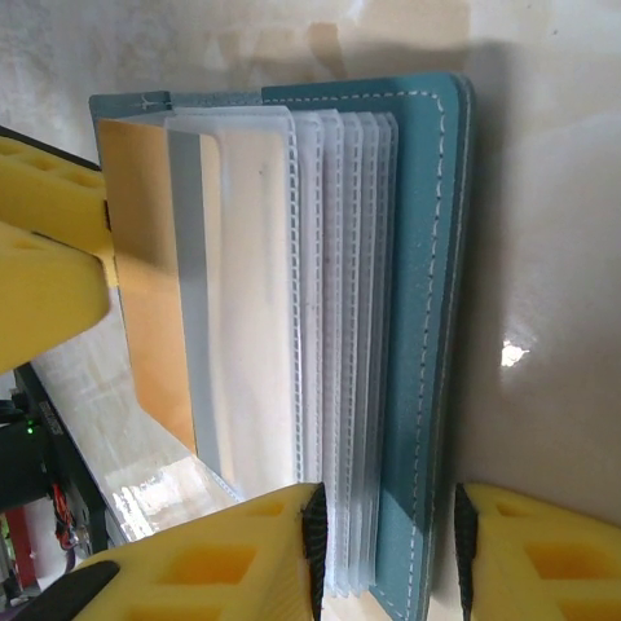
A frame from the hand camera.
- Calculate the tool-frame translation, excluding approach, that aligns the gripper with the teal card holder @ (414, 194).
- Right 0.3 centimeters / up 5.5 centimeters
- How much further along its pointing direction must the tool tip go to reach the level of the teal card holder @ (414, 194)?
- 0.9 centimeters
